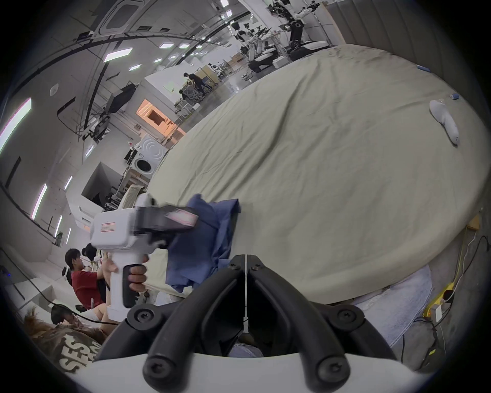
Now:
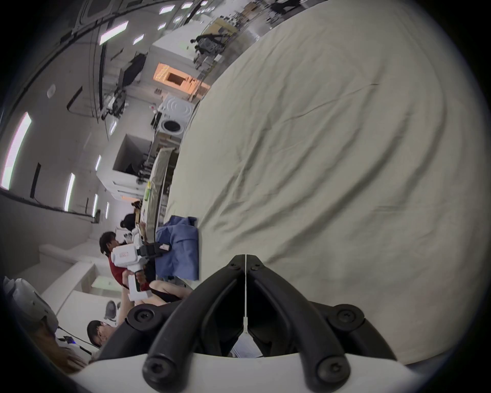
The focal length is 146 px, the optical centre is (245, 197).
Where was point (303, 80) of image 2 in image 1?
[213, 152]
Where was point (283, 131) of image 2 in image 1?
[196, 181]
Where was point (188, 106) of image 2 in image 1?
[161, 150]
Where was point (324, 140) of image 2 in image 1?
[207, 185]
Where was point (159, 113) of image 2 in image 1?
[135, 150]
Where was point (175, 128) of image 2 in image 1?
[146, 168]
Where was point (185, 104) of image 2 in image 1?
[158, 147]
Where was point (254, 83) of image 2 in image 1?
[197, 149]
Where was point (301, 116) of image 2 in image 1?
[204, 173]
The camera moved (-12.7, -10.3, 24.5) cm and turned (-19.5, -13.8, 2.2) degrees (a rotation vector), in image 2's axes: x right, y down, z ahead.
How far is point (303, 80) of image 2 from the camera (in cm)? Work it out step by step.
Same point in image 1: (213, 152)
Lens distortion: too large to triangulate
Depth ≈ 21.7 cm
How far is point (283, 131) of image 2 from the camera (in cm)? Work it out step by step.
Same point in image 1: (196, 181)
Lens distortion: too large to triangulate
Depth ≈ 23.5 cm
